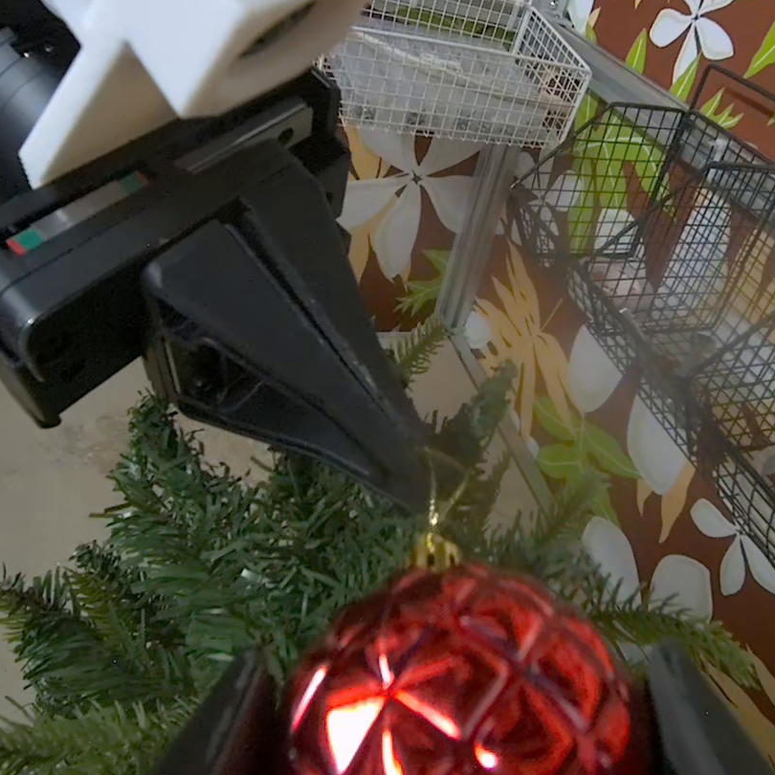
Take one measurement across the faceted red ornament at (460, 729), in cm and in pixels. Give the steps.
Real size ≈ 4.4 cm
Endpoints: (288, 729), (648, 729)
Apparent size = 648 - 288 = 360 px
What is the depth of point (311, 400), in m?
0.146
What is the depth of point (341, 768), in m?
0.073
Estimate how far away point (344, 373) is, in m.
0.148
